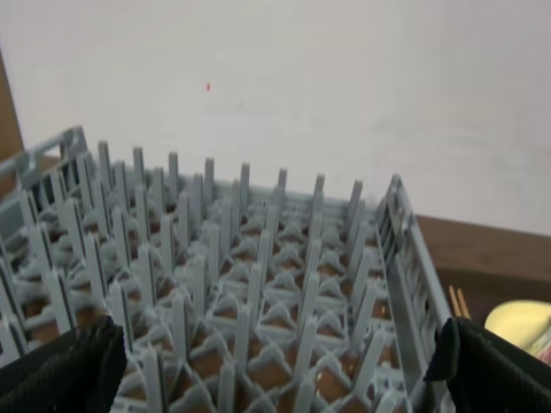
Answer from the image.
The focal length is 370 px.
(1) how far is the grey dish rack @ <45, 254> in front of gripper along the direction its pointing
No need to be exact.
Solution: 0.25 metres
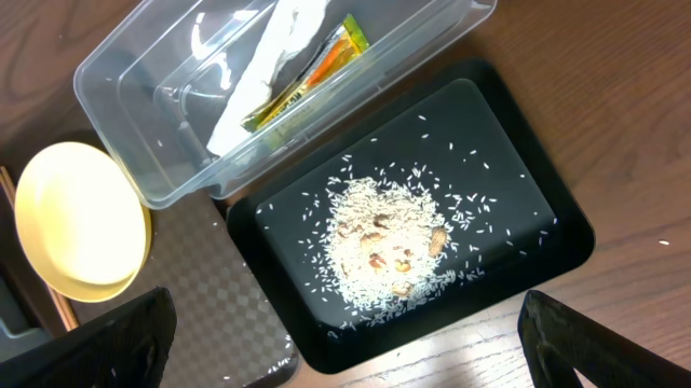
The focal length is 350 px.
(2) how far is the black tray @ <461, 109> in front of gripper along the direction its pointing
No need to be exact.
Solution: 0.24 metres
